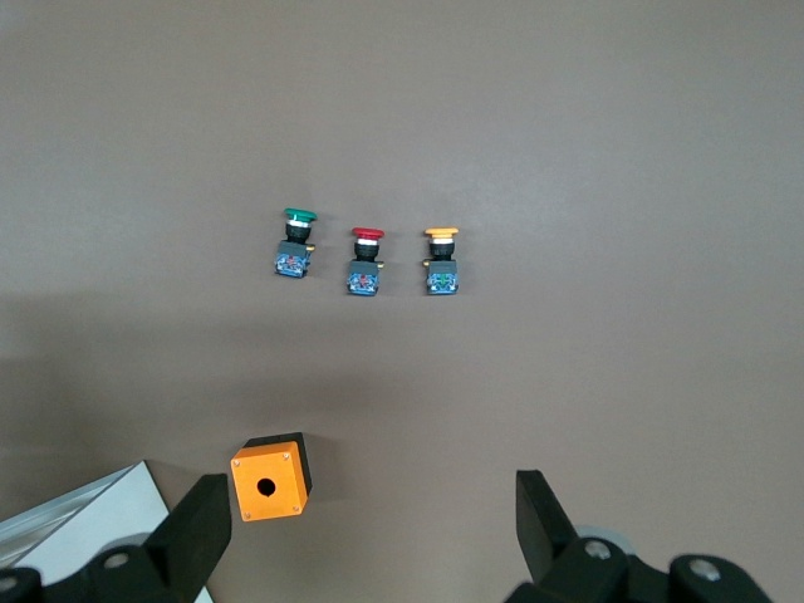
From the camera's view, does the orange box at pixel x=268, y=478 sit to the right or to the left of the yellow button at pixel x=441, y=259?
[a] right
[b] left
[b] left

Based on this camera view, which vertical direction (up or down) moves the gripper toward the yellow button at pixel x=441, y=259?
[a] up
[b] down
[a] up

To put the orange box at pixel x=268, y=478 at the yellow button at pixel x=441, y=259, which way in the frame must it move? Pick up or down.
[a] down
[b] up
[b] up

